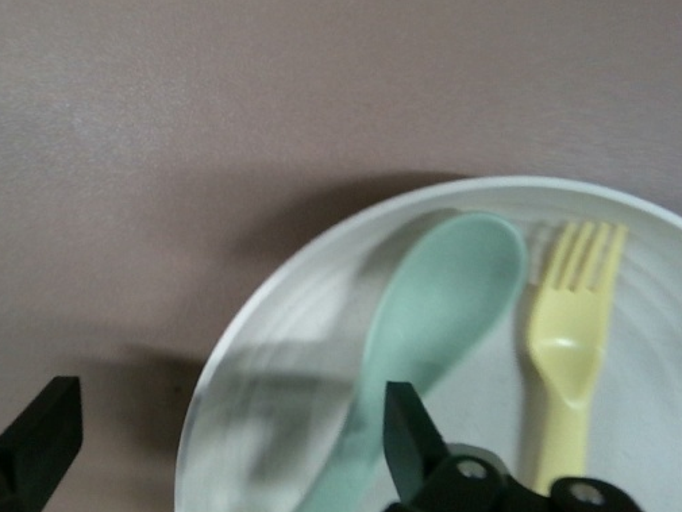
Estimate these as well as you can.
**Is the gap between the gripper fingertips and the fork seen at (x=566, y=335) at most 9 inches, measured in a straight line? Yes or no?**
Yes

**Across the image, toward the spoon seen at (x=458, y=281), which way does the fork seen at (x=566, y=335) need to go? Left or right?**
left

**right or left: gripper position relative to the handle seen at (x=566, y=423) in the photo?**
left

**Horizontally, does moving the gripper right lead toward the plate seen at (x=269, y=404)? Yes or no?**
Yes

**Which vertical direction in the frame gets the handle seen at (x=566, y=423) over to the fork seen at (x=566, y=335)?**
up

**On screen, must the plate seen at (x=269, y=404) move down or up to reach the spoon seen at (x=458, y=281)?**
up

